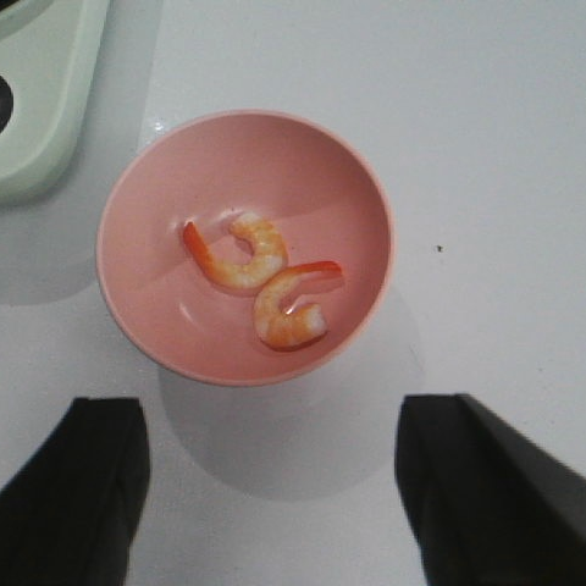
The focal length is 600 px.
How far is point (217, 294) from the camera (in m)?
0.315
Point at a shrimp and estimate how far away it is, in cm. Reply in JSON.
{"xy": [269, 249], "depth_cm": 31.7}
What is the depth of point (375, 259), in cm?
27.7
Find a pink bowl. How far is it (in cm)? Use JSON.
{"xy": [275, 165], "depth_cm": 30.9}
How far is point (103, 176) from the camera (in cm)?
35.3
